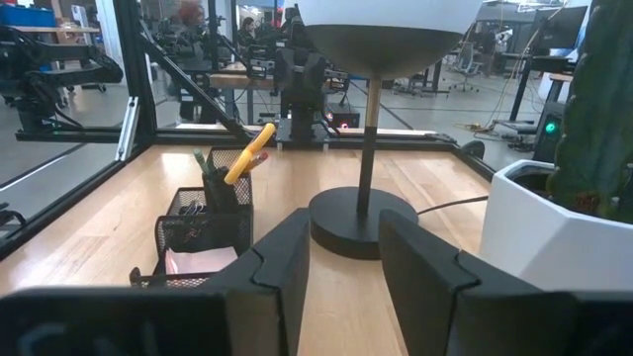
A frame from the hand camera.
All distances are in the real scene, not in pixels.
> What distance is there between pixel 354,304 and pixel 407,287? No need to be exact.
27 centimeters
> What distance is there between pixel 421,189 and pixel 226,158? No need to be exact.
41 centimeters
> What distance is there between pixel 519,227 and pixel 389,133? No need to be exact.
62 centimeters
